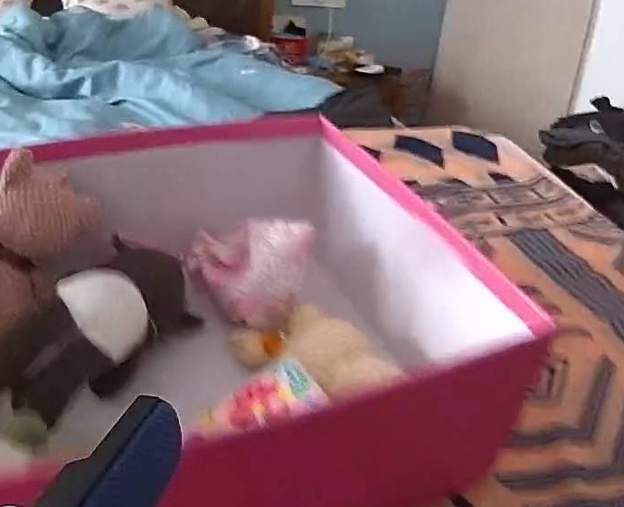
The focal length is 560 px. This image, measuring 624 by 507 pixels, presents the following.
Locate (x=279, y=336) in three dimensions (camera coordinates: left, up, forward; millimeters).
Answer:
(19, -47, 314)

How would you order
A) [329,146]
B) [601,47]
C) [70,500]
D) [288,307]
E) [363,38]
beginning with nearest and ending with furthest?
[70,500] < [288,307] < [329,146] < [601,47] < [363,38]

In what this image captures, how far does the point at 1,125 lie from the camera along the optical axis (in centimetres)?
87.3

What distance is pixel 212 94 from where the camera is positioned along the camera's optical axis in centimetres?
106.8

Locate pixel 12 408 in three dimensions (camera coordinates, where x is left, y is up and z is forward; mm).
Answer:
(141, -70, 224)

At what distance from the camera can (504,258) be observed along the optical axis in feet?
1.481

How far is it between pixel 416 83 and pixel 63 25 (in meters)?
1.612

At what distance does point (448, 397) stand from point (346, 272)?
0.186m

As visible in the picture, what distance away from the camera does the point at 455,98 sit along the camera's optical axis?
7.880ft

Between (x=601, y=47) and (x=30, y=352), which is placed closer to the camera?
(x=30, y=352)

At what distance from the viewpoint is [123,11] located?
1647 mm

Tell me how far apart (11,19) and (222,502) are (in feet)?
5.090

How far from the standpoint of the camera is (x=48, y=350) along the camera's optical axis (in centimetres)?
23.5

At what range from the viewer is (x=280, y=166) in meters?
0.389

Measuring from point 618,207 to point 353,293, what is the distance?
1410 millimetres

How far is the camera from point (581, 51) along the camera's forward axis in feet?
5.570

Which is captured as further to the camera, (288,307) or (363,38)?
(363,38)

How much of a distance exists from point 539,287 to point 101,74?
1031 millimetres

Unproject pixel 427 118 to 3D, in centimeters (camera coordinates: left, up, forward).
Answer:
(-54.9, 65.6, 261.4)

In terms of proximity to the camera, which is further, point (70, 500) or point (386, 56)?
point (386, 56)

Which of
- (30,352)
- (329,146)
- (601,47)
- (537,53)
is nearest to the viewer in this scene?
(30,352)

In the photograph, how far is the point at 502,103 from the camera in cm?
211.8

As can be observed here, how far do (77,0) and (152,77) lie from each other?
0.846 meters
